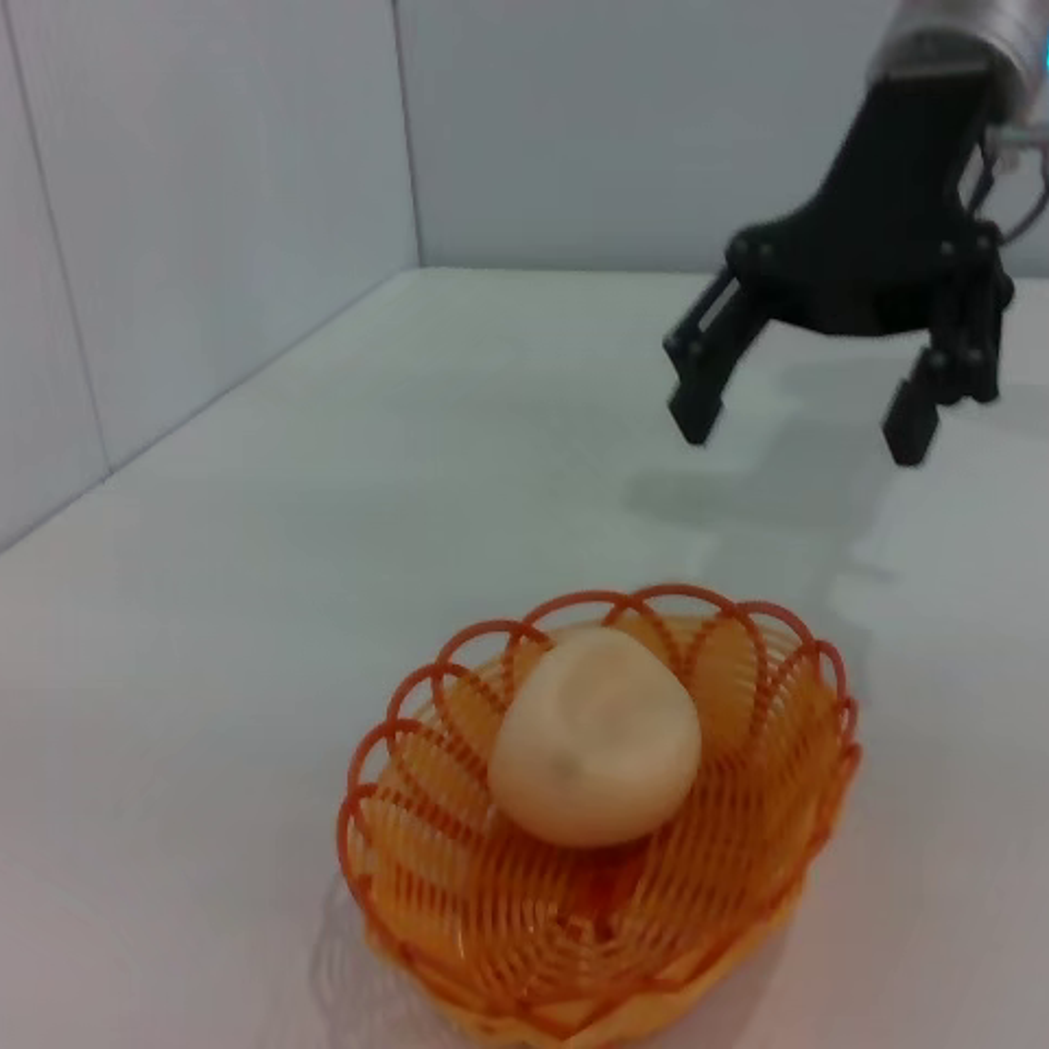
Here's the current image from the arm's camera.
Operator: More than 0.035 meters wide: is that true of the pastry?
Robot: yes
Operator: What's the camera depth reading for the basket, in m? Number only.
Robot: 0.364
